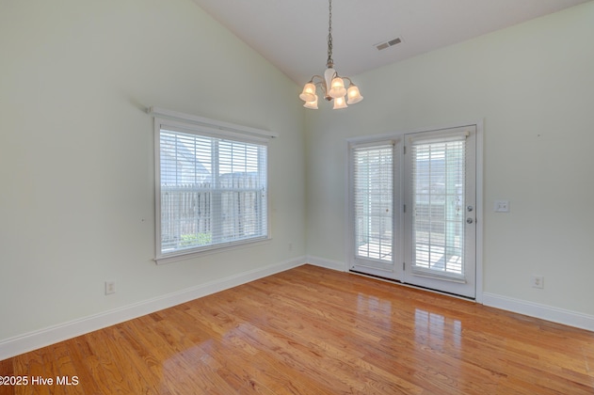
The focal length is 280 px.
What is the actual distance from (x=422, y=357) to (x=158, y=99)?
11.3 feet

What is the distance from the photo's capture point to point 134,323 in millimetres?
2649

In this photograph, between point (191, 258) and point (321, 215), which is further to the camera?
point (321, 215)

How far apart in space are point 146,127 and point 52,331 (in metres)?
2.00

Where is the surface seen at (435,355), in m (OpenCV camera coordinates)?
(1.07, 1.23, 2.13)

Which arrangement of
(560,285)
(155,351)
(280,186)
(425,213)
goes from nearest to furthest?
(155,351) < (560,285) < (425,213) < (280,186)

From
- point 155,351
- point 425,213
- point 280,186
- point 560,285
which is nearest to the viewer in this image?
point 155,351

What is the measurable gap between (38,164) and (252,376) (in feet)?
7.88

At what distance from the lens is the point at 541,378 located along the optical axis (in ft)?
6.15

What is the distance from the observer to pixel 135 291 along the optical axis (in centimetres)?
280

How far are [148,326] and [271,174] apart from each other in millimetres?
2442

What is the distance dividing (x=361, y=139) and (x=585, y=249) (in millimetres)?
2653

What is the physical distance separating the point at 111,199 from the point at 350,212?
9.97 feet

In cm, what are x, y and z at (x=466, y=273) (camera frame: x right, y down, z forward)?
(197, 88, 320)

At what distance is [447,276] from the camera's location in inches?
131

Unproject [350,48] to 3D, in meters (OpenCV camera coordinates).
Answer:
(0.68, -1.89, 3.49)

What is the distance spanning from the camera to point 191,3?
126 inches

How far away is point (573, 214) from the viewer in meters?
2.59

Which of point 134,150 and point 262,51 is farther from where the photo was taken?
point 262,51

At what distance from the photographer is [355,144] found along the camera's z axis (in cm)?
414

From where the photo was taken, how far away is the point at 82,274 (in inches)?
97.3

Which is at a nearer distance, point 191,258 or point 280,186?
point 191,258

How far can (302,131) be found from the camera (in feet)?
15.5
